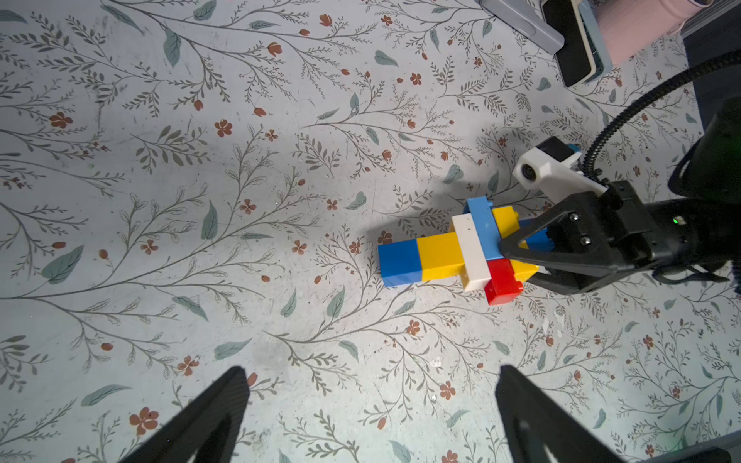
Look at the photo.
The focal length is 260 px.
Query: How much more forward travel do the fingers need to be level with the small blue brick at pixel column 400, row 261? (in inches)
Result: 5.8 inches
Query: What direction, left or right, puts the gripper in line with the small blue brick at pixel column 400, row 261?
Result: right
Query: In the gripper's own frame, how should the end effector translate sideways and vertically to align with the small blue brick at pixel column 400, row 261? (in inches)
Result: 1.2 inches right, then 1.9 inches down
